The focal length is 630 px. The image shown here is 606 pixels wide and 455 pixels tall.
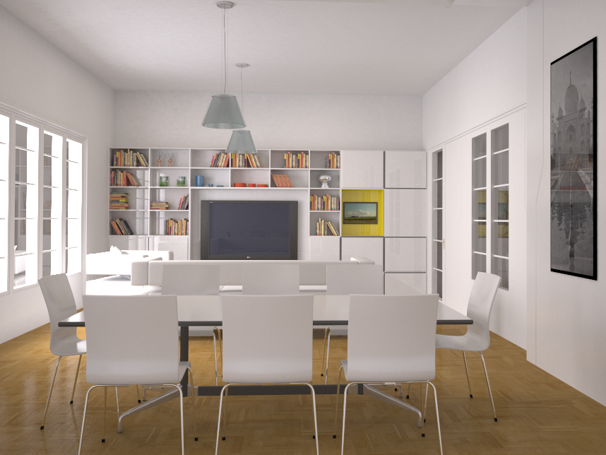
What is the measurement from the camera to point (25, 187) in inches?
288

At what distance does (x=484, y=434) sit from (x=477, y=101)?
16.6ft

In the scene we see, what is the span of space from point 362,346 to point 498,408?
1605mm

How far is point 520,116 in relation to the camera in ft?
21.0

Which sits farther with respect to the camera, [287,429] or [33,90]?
[33,90]

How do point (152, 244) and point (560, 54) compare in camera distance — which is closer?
point (560, 54)

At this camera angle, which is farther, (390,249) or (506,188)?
(390,249)

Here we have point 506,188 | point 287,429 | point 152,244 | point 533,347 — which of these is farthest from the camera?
point 152,244

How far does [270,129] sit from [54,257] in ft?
14.2

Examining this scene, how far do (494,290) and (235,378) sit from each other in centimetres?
186

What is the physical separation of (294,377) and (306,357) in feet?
0.41

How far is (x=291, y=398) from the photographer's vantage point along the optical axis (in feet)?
15.2

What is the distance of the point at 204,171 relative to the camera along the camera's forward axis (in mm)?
10833

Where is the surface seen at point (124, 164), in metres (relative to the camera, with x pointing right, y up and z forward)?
(-2.98, 1.06, 10.57)

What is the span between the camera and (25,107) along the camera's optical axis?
282 inches

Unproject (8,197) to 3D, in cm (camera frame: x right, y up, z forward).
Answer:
(-313, 32, 678)

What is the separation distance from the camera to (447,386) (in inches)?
195

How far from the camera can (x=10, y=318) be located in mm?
6853

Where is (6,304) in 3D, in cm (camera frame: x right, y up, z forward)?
(-313, -81, 674)

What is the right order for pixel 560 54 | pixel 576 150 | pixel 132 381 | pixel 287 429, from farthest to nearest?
1. pixel 560 54
2. pixel 576 150
3. pixel 287 429
4. pixel 132 381

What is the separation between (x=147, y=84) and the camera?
1032 cm

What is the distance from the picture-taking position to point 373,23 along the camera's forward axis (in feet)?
22.7

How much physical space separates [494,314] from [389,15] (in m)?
3.57
